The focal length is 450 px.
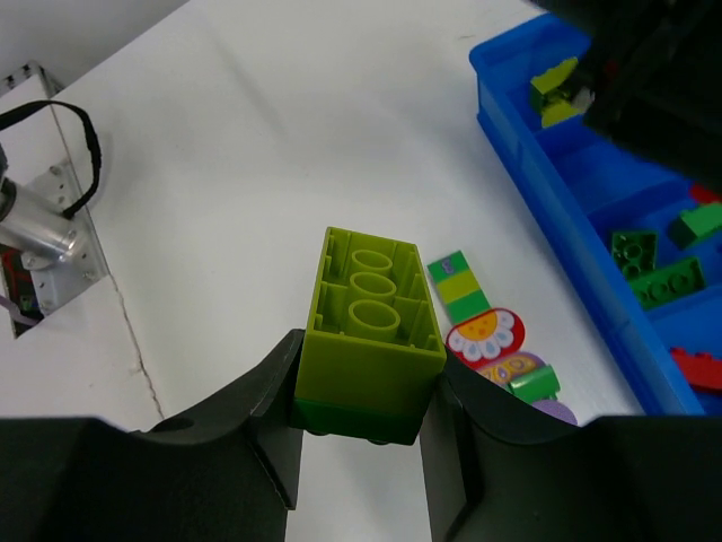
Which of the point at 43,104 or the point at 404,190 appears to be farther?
the point at 43,104

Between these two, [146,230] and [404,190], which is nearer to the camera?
[404,190]

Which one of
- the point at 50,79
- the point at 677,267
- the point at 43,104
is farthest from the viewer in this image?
the point at 50,79

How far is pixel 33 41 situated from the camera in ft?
2.176

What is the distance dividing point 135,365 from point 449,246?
1.095 ft

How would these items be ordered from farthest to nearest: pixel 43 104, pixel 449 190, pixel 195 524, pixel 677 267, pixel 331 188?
pixel 43 104
pixel 331 188
pixel 449 190
pixel 677 267
pixel 195 524

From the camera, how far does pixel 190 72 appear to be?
583mm

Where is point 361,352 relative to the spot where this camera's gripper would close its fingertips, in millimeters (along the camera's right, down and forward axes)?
(1, -4, -49)

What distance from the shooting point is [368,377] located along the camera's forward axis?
10.3 centimetres

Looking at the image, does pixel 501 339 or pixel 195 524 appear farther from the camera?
pixel 501 339

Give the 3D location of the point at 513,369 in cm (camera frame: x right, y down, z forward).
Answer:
(10.9, 7.0, 33.2)

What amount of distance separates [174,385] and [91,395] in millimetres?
93

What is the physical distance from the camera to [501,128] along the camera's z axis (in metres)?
0.396

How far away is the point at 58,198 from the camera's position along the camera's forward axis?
1.791 ft

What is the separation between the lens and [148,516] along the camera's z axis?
0.144 ft

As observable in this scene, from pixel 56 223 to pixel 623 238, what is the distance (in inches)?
22.92

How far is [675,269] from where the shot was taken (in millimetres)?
334

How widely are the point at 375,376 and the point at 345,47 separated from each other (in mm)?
518

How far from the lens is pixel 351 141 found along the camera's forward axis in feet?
1.571

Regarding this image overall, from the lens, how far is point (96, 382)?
0.451 meters

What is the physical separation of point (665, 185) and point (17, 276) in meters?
0.673

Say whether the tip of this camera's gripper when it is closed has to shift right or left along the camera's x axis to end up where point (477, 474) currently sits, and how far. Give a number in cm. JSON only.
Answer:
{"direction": "right", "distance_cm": 1.9}

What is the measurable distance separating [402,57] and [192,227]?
305 millimetres

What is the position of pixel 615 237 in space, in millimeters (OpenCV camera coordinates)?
(194, -31, 347)

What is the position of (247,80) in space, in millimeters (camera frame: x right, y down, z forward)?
(-152, -244, 550)

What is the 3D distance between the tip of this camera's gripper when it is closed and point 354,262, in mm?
29

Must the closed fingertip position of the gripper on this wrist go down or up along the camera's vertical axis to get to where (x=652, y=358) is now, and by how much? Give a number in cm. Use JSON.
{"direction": "down", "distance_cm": 2.9}
